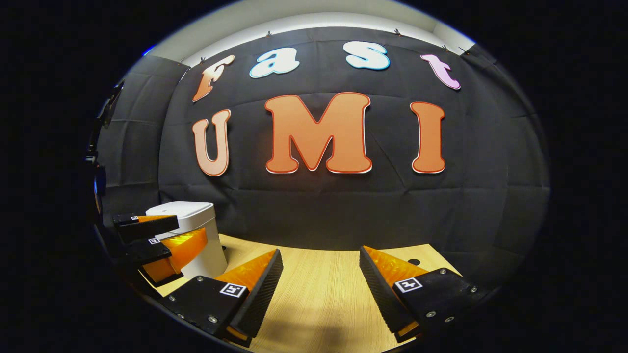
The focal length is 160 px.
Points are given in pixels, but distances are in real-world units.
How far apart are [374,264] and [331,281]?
0.43m

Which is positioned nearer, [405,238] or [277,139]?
[277,139]

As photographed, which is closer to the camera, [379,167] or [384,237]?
[379,167]

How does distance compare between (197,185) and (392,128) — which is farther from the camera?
(197,185)

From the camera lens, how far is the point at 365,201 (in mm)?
526

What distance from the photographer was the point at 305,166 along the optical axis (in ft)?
1.69

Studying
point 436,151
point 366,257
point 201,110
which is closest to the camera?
point 366,257

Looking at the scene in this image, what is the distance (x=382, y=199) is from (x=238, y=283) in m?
0.53

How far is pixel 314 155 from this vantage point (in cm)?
49.9

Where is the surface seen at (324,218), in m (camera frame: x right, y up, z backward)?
(0.035, -0.155, -0.564)

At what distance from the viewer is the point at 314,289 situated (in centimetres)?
36.9

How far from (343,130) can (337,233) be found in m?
0.43

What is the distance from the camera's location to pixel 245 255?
0.55 meters

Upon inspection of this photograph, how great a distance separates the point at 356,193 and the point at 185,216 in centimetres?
53.2

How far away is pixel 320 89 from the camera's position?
464 mm

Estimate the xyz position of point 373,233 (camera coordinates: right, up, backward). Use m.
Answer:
(0.232, -0.236, -0.562)

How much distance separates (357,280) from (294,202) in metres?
0.39

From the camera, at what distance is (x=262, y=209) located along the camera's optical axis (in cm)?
58.7

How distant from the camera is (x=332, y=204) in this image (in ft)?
1.78

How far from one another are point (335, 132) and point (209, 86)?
68.3cm

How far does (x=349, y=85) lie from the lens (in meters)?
0.45

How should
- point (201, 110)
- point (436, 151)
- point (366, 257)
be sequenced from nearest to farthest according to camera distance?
point (366, 257) < point (436, 151) < point (201, 110)

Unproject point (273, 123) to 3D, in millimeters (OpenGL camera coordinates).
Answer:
(-145, 227, -493)
